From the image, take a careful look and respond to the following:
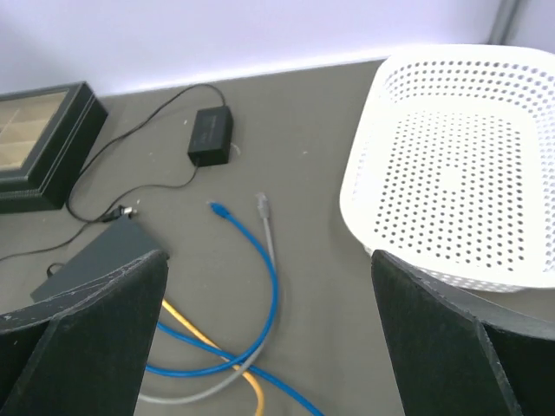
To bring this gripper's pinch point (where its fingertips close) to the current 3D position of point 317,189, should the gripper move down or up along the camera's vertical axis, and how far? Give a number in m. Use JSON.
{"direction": "up", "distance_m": 0.051}

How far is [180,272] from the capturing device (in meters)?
0.455

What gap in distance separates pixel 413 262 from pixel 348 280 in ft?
0.351

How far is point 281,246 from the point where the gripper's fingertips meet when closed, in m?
0.301

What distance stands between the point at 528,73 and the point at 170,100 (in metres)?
0.609

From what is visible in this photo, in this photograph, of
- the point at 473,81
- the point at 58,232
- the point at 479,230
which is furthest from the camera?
the point at 58,232

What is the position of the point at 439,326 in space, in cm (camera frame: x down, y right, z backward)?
(3.1, 4.3, -8.9)

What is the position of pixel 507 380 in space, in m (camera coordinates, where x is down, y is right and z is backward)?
(0.032, 0.044, -0.063)

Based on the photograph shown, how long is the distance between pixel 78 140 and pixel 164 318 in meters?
0.394

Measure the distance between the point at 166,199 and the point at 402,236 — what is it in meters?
0.354

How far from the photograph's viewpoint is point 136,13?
2.042 feet

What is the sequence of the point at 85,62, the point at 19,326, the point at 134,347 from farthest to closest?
1. the point at 85,62
2. the point at 134,347
3. the point at 19,326

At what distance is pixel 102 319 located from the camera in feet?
0.300

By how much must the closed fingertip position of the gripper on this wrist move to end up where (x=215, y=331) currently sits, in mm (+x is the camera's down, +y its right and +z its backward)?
(122, -69, -250)

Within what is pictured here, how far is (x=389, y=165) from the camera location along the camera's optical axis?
0.483 meters

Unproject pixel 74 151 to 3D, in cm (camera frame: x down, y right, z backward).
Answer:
(-10.7, -36.4, -60.3)

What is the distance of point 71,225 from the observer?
0.540 m

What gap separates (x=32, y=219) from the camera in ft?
1.855

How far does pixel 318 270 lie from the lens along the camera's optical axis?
418 millimetres

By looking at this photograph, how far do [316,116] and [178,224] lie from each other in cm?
29.2

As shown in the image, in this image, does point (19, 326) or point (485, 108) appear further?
point (485, 108)

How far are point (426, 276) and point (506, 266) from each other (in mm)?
330

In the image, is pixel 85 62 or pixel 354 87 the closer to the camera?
pixel 354 87

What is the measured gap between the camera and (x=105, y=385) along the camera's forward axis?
3.68 inches

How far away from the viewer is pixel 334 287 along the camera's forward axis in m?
0.402

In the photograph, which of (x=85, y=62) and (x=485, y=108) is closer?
(x=485, y=108)

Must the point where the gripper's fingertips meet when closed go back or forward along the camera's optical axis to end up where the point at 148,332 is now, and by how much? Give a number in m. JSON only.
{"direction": "back", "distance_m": 0.024}
